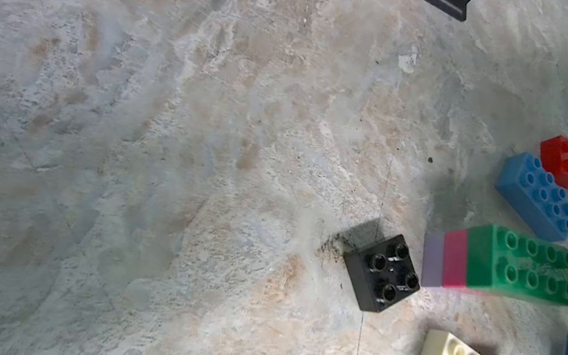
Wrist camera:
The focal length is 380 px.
[INFO] range offset pixel 377,67 behind the green oblong brick at 519,264 (cm): 6.8
[INFO] relative depth pixel 533,68 wrt pixel 211,271 (cm): 11.6
[INFO] pixel 371,229 vs pixel 91,196 nearer: pixel 91,196
[INFO] camera depth of the black square brick at 383,272 (cm): 20.0
[INFO] pixel 109,263 z-depth (cm): 18.3
[INFO] pixel 214,195 depth from viewpoint (cm): 20.3
